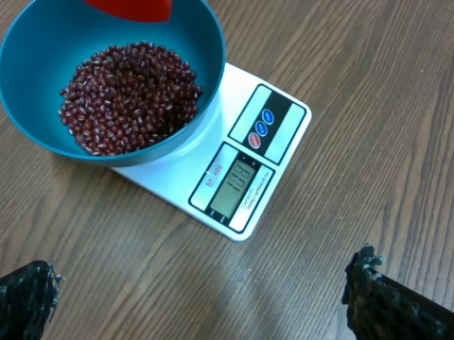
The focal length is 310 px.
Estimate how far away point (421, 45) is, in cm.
34.3
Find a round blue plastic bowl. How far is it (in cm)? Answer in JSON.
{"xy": [61, 31], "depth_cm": 26.5}
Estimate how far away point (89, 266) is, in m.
0.274
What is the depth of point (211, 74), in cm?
25.9
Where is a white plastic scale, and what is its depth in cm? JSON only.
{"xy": [216, 178], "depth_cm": 27.6}
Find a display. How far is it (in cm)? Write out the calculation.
Location: (231, 193)
Opposite edges: (219, 212), (246, 164)
Apparent size = sqrt((246 - 219)**2 + (212 - 164)**2) = 55 px
Physical size ~ 5.1 cm
Distance = focal length * physical size / apparent size = 310 * 5.1 / 55 = 28.7 cm
